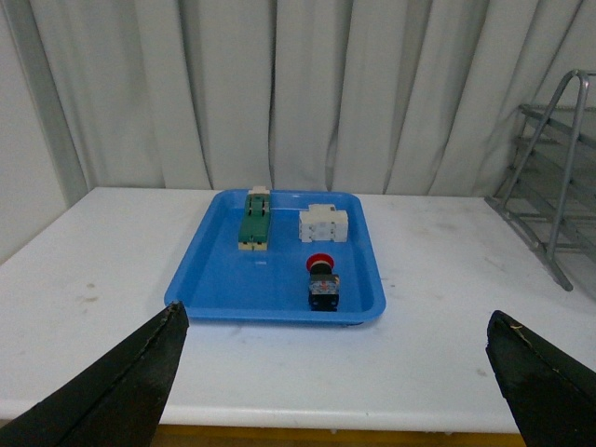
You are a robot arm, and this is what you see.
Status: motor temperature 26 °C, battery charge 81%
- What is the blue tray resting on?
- a white table
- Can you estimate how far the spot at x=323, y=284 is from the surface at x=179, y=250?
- 9.9in.
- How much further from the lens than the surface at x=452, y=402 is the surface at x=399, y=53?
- 9.1in.
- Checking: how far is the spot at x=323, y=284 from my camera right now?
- 18.0in.
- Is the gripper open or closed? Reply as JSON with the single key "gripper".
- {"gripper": "open"}
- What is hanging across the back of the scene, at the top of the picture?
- a pale grey curtain
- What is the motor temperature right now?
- The motor temperature is 26 °C.
